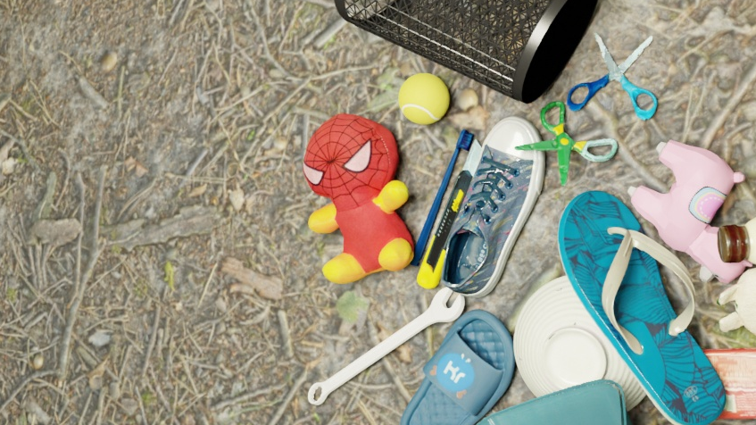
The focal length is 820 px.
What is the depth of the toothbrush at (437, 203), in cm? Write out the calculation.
Edge pixels: (469, 130), (414, 265)
True span across the line of sight ≈ 18.9 cm
Span in the image = √((469 − 414)² + (265 − 130)²) = 146 px
Distance from the camera = focal length × true span / span in the image = 820 × 18.9 / 146 = 106.2 cm
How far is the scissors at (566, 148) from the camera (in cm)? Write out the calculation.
Edge pixels: (540, 109), (609, 160)
True span across the line of sight ≈ 10.2 cm
Span in the image = √((609 − 540)² + (160 − 109)²) = 86 px
Distance from the camera = focal length × true span / span in the image = 820 × 10.2 / 86 = 97.3 cm
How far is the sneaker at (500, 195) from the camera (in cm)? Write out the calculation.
Edge pixels: (528, 122), (464, 295)
True span across the line of sight ≈ 22.6 cm
Span in the image = √((528 − 464)² + (295 − 122)²) = 184 px
Distance from the camera = focal length × true span / span in the image = 820 × 22.6 / 184 = 100.7 cm
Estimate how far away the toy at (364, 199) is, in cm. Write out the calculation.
Edge pixels: (341, 113), (358, 280)
True span across the line of sight ≈ 21.8 cm
Span in the image = √((358 − 341)² + (280 − 113)²) = 168 px
Distance from the camera = focal length × true span / span in the image = 820 × 21.8 / 168 = 106.4 cm
